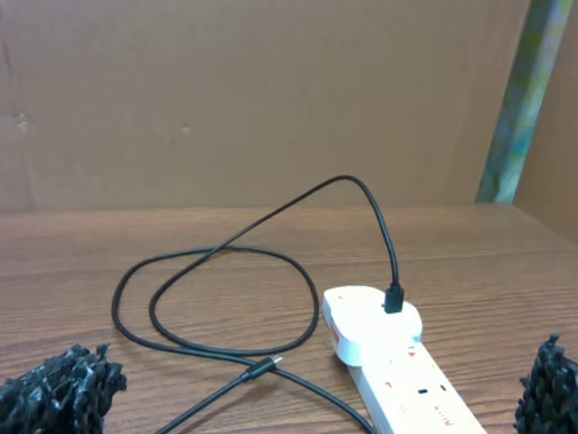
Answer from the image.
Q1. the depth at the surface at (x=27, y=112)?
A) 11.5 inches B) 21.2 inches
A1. B

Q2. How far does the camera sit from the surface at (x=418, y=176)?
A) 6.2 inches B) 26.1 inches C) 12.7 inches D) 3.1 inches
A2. B

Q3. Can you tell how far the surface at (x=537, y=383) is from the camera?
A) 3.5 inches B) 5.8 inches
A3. A

